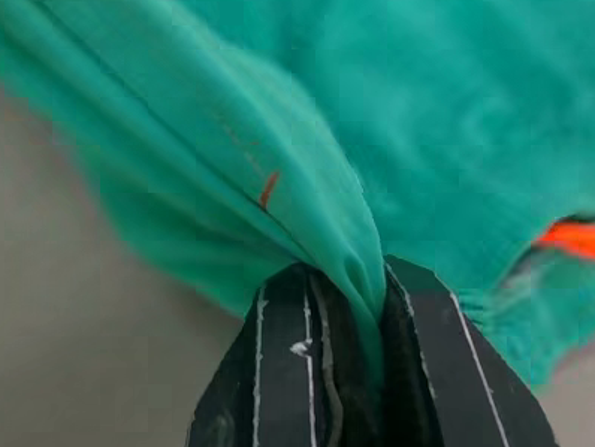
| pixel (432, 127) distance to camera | 143 millimeters |
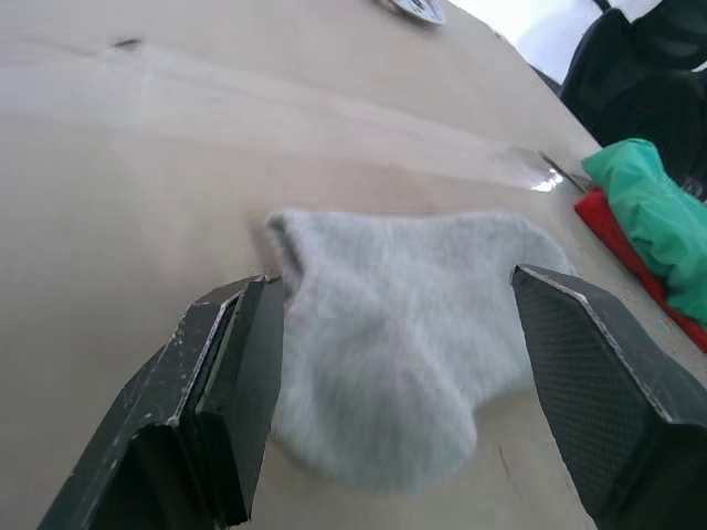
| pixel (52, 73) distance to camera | 149 millimeters |
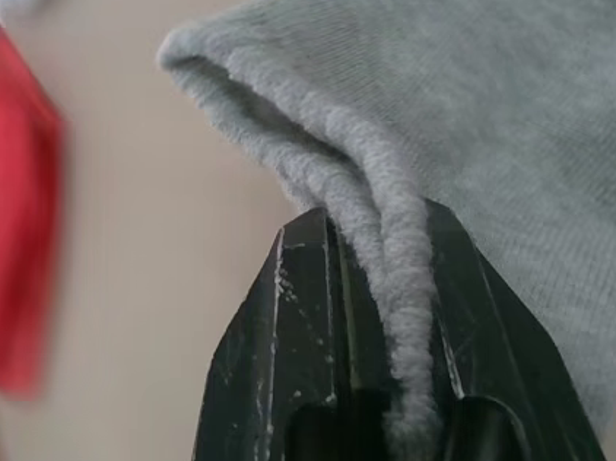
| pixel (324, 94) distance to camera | 89 millimeters |
